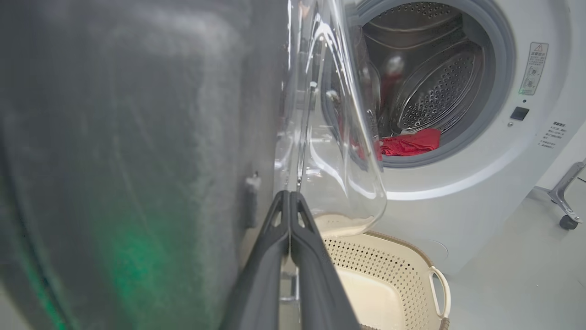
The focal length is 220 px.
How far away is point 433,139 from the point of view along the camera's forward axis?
0.474 meters

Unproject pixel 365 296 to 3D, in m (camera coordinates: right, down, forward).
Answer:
(0.180, 0.300, 0.550)

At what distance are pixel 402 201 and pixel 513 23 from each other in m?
0.370

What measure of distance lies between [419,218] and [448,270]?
0.202 meters

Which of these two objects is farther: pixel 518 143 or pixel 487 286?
pixel 487 286

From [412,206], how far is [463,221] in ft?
0.392

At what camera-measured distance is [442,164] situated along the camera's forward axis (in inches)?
18.32

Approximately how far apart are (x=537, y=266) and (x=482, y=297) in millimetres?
307

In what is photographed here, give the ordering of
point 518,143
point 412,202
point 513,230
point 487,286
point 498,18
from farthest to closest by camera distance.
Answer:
point 513,230, point 487,286, point 412,202, point 518,143, point 498,18

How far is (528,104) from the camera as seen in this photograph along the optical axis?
1.204 ft

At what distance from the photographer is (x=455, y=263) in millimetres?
572

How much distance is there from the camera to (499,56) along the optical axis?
0.346m

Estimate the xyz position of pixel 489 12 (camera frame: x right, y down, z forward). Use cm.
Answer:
(30.3, -25.3, 32.1)

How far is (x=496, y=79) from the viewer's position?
0.364 metres

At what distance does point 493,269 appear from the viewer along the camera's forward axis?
0.662 m

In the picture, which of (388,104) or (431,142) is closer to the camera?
(431,142)

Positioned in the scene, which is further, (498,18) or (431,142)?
(431,142)

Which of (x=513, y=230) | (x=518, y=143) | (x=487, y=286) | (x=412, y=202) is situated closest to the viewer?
(x=518, y=143)

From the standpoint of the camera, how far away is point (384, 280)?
580 mm

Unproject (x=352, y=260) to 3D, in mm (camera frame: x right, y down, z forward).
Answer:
(158, 226, 594)

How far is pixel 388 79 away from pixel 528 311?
748 millimetres

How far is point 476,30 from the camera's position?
344mm

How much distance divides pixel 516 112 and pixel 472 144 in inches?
3.36
